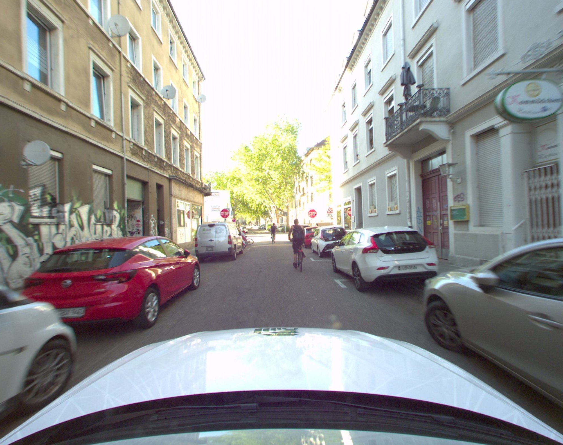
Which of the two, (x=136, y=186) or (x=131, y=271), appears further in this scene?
(x=136, y=186)

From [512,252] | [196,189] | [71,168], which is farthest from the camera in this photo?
[196,189]

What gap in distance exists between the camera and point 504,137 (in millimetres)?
6809

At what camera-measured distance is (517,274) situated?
2.55 m

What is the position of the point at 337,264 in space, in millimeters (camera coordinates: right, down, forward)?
(1717, 1290, 8574)

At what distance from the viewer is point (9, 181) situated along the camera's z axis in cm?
628

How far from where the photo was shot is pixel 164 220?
1543 centimetres

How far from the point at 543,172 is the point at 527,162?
15.9 inches

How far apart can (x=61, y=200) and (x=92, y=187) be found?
1358 mm

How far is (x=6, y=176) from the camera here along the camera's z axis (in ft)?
20.3

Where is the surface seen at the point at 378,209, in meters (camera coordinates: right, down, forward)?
(5.19, -0.65, 14.83)

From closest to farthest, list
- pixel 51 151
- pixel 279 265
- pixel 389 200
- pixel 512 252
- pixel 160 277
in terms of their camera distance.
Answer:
pixel 512 252
pixel 160 277
pixel 51 151
pixel 279 265
pixel 389 200

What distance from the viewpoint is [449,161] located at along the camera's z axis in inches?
348

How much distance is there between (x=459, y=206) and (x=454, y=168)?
113 centimetres

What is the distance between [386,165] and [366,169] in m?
2.47

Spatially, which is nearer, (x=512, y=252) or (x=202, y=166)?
(x=512, y=252)

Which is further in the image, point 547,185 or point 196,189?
point 196,189

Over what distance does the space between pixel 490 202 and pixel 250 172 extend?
4856cm

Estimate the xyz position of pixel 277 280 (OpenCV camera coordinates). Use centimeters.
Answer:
(-12, 159, 760)

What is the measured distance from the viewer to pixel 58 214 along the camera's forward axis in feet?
26.0

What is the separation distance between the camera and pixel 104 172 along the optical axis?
1000 centimetres

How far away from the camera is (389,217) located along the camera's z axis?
13.5 meters

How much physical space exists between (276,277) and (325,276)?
1.48 m
